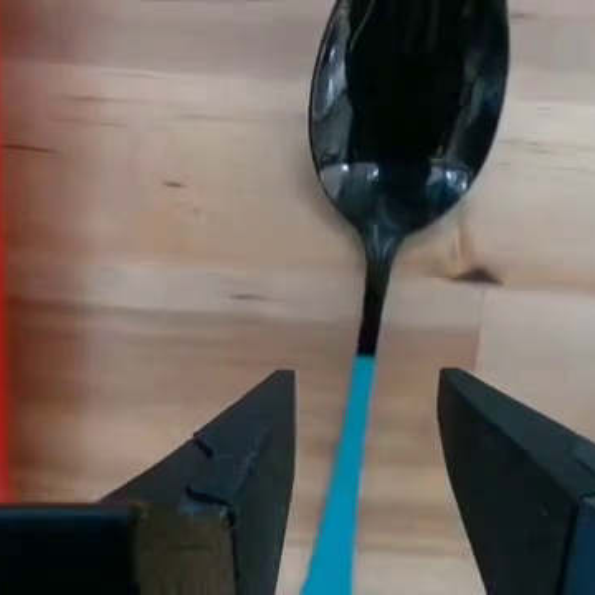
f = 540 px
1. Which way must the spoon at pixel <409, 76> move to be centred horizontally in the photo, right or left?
Left.
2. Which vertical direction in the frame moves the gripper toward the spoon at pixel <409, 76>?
Up.
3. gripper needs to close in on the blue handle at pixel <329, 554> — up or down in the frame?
Down.
